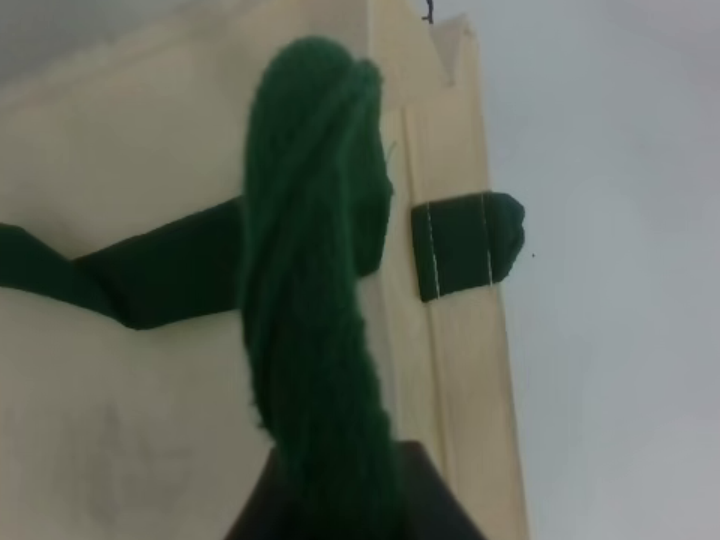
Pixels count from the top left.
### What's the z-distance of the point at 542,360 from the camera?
About 44.8 cm.

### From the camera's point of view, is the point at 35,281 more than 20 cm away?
Yes.

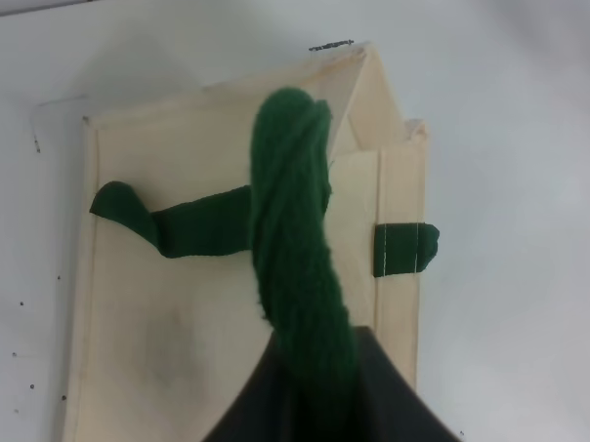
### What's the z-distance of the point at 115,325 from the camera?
About 44.9 cm.

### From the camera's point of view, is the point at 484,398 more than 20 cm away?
Yes.

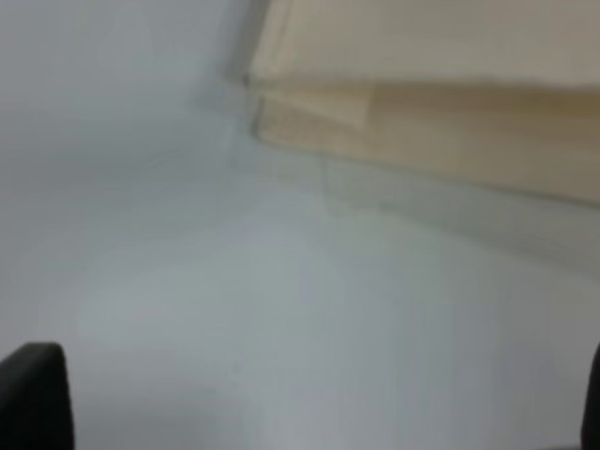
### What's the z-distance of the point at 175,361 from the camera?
About 36.7 cm.

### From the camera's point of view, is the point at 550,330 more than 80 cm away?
No.

